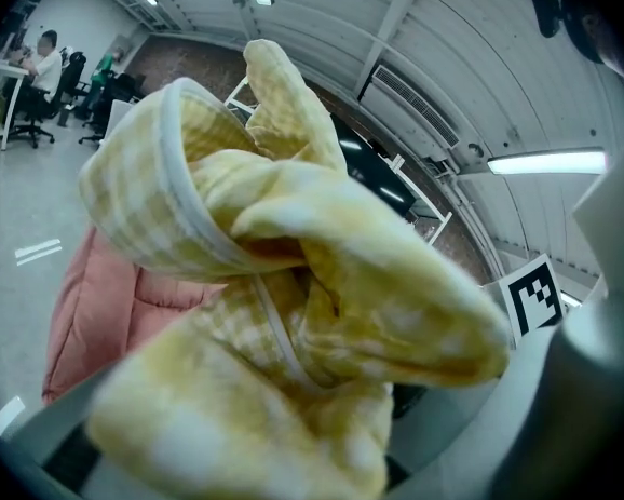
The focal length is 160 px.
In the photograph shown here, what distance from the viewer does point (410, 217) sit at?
2388 mm

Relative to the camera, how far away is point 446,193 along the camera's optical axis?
7.435ft

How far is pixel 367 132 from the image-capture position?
201.4 centimetres

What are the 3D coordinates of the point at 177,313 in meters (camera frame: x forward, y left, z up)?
(0.424, 0.437, -0.217)

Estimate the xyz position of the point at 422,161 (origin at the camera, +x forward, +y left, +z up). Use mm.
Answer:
(2049, -1718, 1334)

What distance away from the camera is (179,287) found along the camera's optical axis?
444 mm

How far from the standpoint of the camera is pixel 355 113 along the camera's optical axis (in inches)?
76.20

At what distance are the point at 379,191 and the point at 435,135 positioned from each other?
3.815 ft

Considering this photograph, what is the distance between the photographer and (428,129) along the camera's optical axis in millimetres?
1442

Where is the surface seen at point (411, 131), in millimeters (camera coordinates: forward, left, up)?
(1662, -1339, 1540)

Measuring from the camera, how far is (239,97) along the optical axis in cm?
175.7

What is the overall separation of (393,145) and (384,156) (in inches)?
42.67

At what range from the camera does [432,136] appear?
1496 millimetres

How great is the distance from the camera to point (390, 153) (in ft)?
6.936
